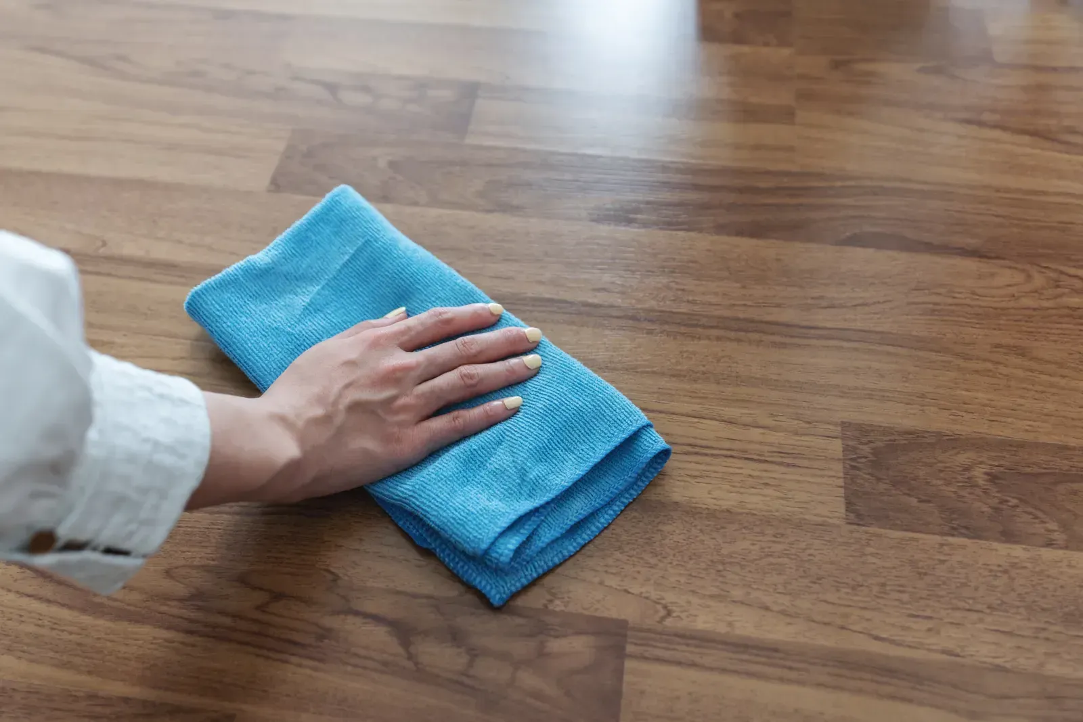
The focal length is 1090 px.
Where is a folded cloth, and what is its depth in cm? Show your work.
Position in the image: (478, 476)
Edge pixels: (260, 251), (601, 527)
Size in pixels = sqrt((601 - 260)^2 + (527 - 251)^2) = 439 px
Physical size ≈ 26.0 cm
Depth = focal length * physical size / size in pixels = 1090 * 26.0 / 439 = 64.6 cm
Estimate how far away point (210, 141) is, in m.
0.80
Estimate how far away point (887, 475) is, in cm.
64.8
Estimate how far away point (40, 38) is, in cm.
87.2
